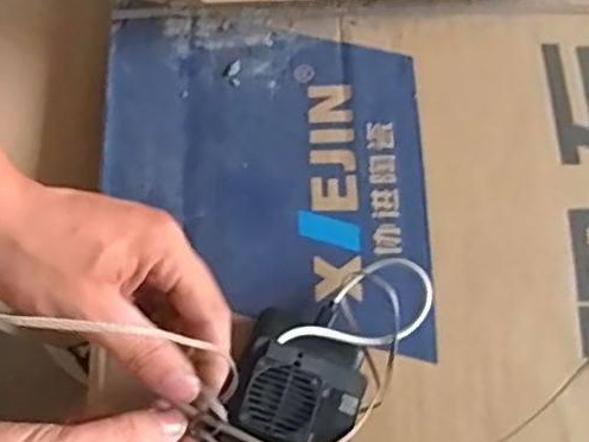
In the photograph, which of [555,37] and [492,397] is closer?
[492,397]

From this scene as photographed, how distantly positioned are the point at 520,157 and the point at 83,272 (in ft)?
1.094

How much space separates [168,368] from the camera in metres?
0.364

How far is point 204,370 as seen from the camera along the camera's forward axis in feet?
1.222

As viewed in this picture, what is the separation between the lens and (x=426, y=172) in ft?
1.716

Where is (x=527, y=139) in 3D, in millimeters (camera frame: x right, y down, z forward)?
(172, -59, 533)

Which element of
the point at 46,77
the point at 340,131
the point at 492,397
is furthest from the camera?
the point at 46,77

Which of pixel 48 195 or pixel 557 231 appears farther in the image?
pixel 557 231

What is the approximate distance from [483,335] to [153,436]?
9.52 inches

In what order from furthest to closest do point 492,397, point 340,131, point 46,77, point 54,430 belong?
1. point 46,77
2. point 340,131
3. point 492,397
4. point 54,430

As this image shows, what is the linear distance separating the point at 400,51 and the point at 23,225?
1.106 feet

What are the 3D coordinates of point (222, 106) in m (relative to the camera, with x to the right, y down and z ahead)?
(-0.054, -0.086, 0.537)

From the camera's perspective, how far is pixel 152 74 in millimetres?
544

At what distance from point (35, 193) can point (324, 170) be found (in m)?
0.227

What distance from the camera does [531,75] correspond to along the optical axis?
1.839ft

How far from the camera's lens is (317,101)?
21.27 inches

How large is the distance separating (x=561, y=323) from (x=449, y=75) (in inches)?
7.98

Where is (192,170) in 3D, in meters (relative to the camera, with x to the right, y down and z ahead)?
(-0.074, -0.037, 0.517)

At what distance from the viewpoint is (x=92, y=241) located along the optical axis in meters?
0.340

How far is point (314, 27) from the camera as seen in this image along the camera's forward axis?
22.30 inches

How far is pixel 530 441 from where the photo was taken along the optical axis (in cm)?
46.7

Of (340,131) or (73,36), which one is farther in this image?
(73,36)

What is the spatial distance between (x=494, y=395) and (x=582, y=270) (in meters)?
0.109
